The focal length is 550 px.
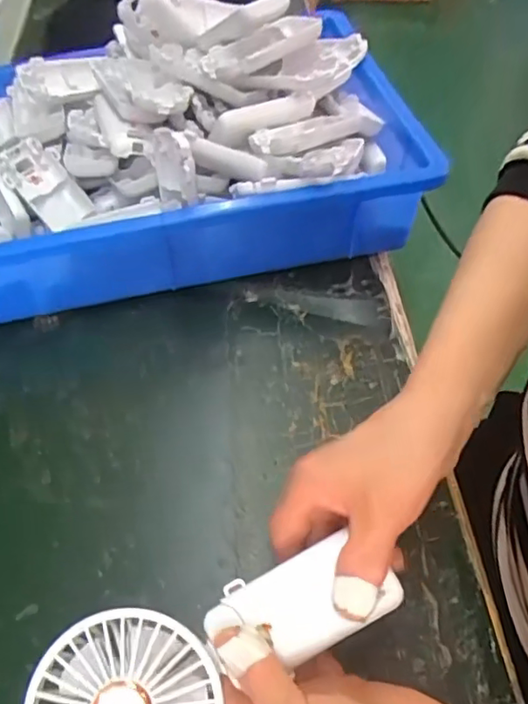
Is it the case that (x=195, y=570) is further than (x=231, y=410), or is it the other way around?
(x=231, y=410)

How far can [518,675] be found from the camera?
11.34 inches

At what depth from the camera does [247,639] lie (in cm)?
22.8

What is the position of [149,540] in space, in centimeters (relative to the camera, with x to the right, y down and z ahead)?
(-7.4, 12.3, 33.7)

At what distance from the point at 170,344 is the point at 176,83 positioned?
0.206 m

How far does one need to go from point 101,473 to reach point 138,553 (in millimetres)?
69

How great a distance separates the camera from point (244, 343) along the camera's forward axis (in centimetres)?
44.3

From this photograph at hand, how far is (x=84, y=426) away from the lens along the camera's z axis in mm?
397

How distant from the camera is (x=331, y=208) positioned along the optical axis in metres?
0.441

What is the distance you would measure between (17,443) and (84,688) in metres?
0.212

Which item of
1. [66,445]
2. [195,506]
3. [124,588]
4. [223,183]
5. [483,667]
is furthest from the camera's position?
[223,183]

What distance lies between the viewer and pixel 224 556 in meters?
0.322

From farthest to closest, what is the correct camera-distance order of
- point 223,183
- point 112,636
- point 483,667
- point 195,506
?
1. point 223,183
2. point 195,506
3. point 483,667
4. point 112,636

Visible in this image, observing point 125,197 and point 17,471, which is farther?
point 125,197

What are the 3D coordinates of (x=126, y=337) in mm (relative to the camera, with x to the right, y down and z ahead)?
(-113, -8, 449)

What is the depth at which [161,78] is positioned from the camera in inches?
19.35

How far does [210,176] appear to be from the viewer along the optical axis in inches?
18.49

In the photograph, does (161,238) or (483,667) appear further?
(161,238)

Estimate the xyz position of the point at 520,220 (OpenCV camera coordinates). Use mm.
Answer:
(143, -70, 341)

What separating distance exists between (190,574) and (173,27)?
0.445m

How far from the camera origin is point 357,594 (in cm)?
23.2

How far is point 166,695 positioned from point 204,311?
12.04 inches

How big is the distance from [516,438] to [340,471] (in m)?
0.170
